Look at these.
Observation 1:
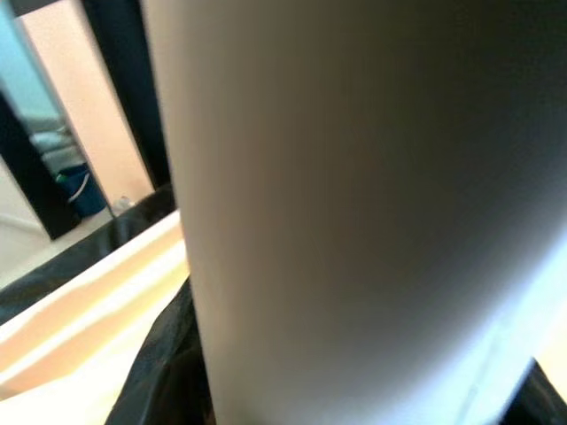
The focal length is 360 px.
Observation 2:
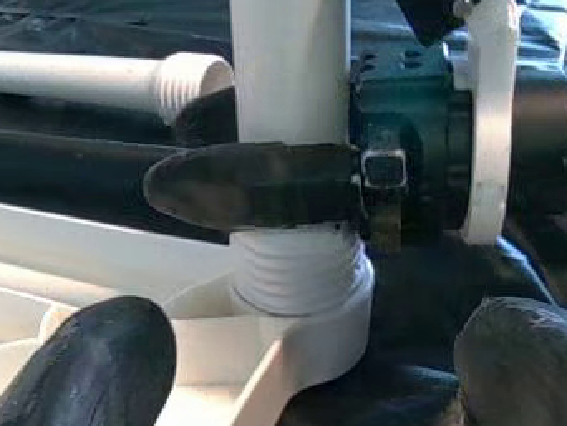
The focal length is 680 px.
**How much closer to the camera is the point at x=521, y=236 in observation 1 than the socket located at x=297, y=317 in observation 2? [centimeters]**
18 cm.

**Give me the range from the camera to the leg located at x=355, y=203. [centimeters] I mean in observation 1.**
Approximately 5 cm.

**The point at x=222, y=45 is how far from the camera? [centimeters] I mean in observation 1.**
Approximately 4 cm.

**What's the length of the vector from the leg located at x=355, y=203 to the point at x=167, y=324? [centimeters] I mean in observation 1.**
Approximately 4 cm.

